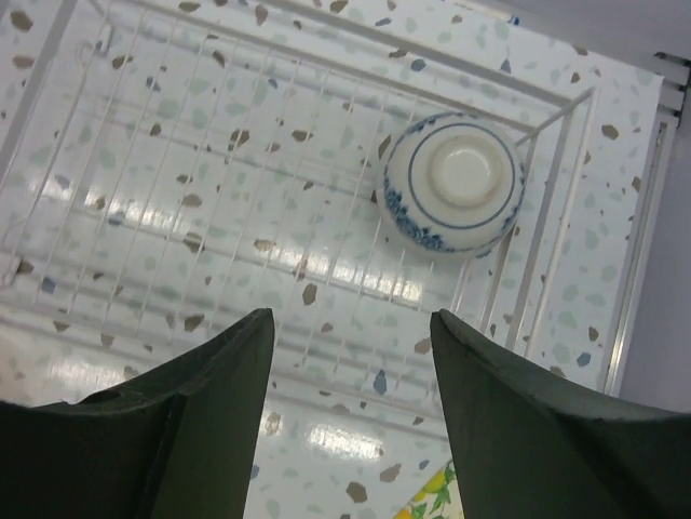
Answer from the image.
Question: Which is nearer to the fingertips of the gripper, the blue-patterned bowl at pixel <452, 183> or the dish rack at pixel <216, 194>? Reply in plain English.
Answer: The blue-patterned bowl — that one's closer.

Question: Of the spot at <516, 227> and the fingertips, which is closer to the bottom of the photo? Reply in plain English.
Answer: The fingertips are nearer the bottom of the photo than the spot at <516, 227>.

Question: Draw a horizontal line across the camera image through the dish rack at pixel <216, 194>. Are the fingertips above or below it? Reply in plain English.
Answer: In the camera image, the fingertips are below the dish rack at pixel <216, 194>.

